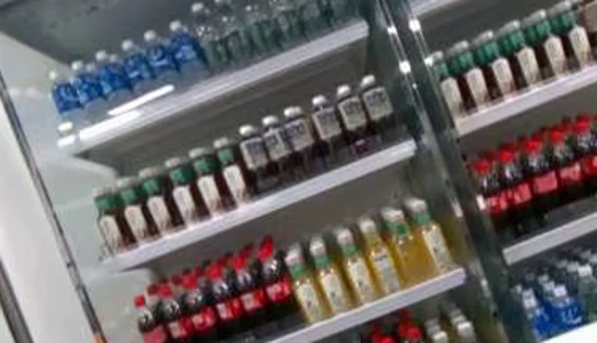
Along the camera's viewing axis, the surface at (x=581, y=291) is 1.31m out.
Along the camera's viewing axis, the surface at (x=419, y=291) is 1.31m out.
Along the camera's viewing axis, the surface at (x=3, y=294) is 2.00m out.
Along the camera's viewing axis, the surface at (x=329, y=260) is 1.37m out.
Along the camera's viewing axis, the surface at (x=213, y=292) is 1.37m out.
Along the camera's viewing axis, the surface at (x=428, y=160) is 1.31m out.
